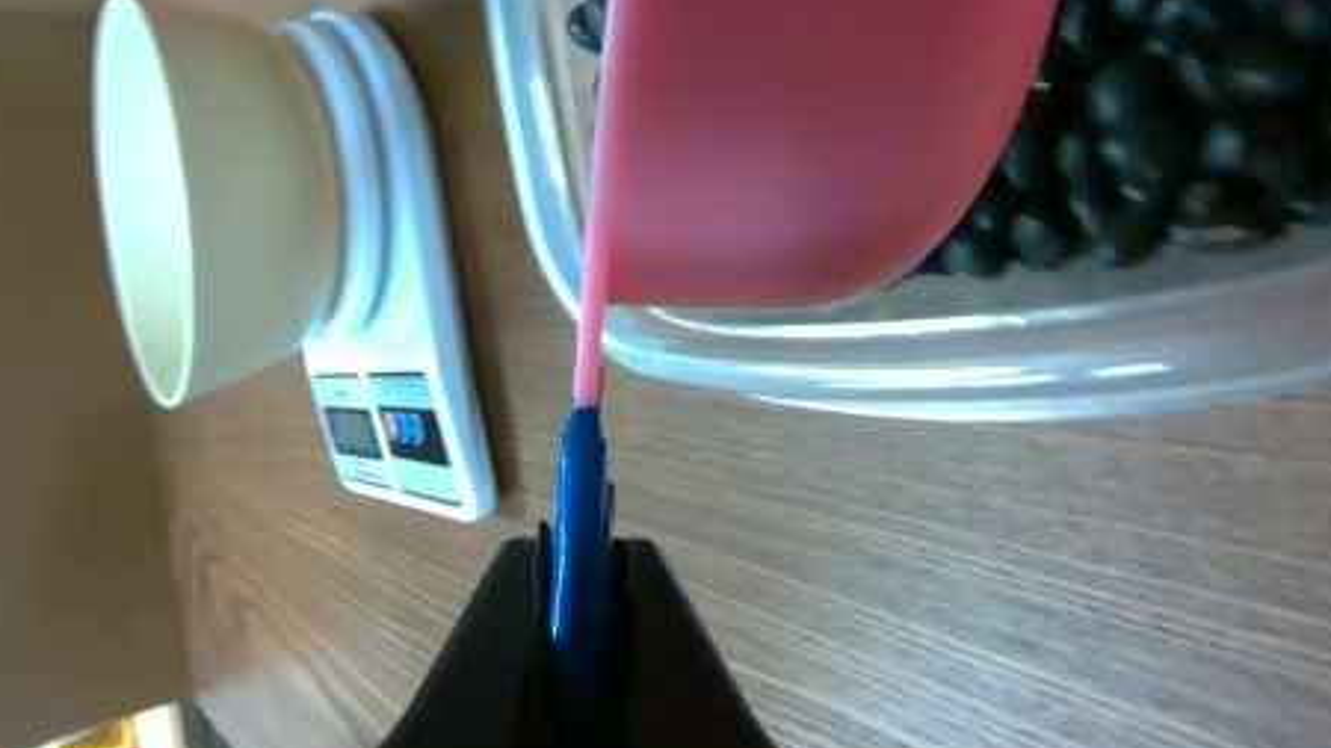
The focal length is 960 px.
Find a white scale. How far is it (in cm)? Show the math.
Pixel: (388, 359)
Opposite edges: (325, 12), (415, 506)
Size in the image = √((415 - 325)² + (506 - 12)²) = 502 px
Actual size ≈ 21.2 cm
Distance = focal length × actual size / size in the image = 960 × 21.2 / 502 = 40.5 cm
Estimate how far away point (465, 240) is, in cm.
37.7
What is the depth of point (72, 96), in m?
1.07
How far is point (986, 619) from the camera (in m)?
0.20
